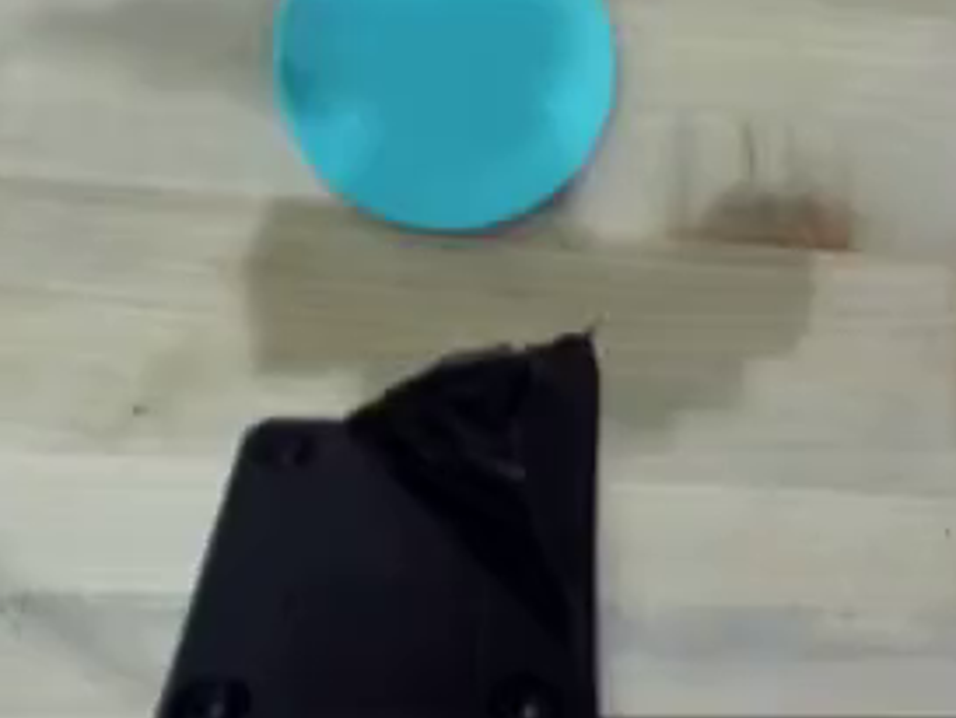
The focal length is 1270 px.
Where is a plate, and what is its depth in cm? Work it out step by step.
Location: (442, 61)
Edge pixels: (274, 61), (618, 61)
Span in pixels = 618 - 274 = 344 px
Actual span ≈ 11.6 cm
Depth = focal length * actual span / span in pixels = 1270 * 11.6 / 344 = 42.8 cm
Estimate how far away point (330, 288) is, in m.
0.440
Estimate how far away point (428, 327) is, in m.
0.448
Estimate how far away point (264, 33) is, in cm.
42.7
